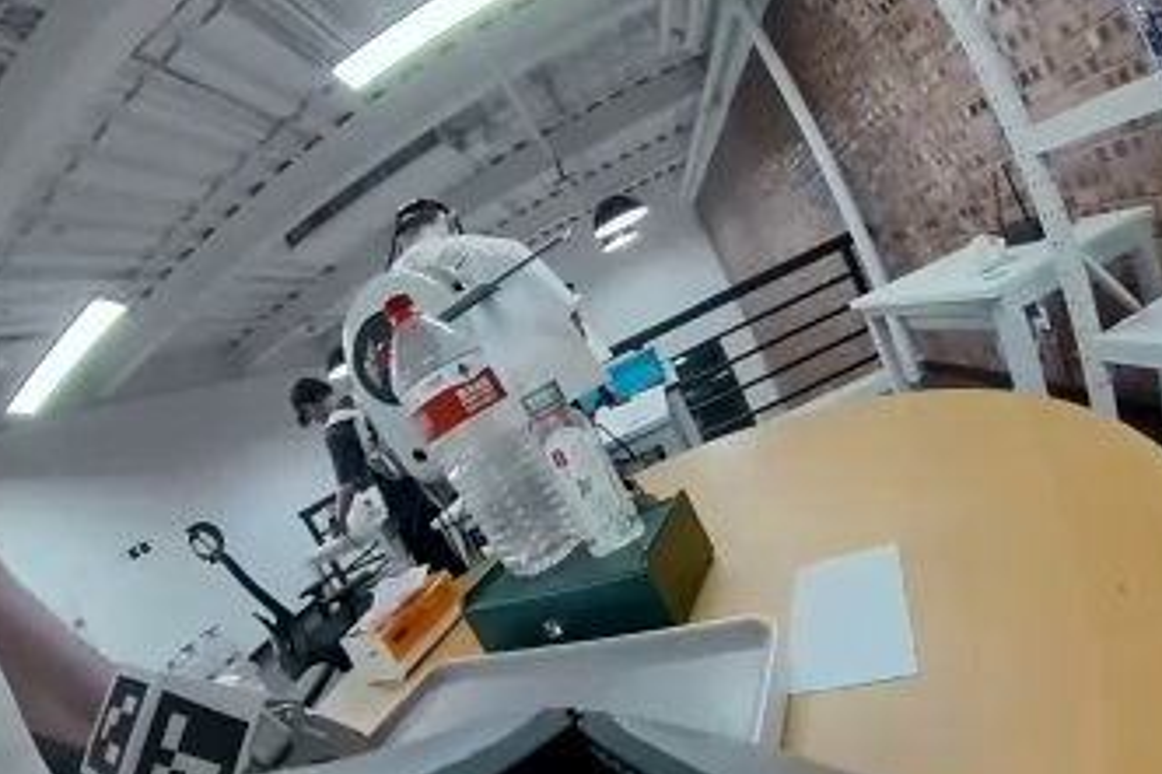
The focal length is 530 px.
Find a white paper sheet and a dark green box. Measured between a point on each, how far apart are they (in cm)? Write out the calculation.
White paper sheet: pixel (852, 611), depth ≈ 35.9 cm
Dark green box: pixel (642, 586), depth ≈ 43.9 cm
Gap in the image plane ≈ 14.9 cm
Depth gap = 43.9 − 35.9 = 8.0 cm
Straight-line distance = √(gap in the image plane² + depth gap²) = √(14.9² + 8.0²) = 16.9 cm
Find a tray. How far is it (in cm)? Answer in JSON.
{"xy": [705, 677], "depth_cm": 35.6}
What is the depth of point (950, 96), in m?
1.51
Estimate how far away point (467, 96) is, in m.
2.65
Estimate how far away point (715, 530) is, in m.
0.60
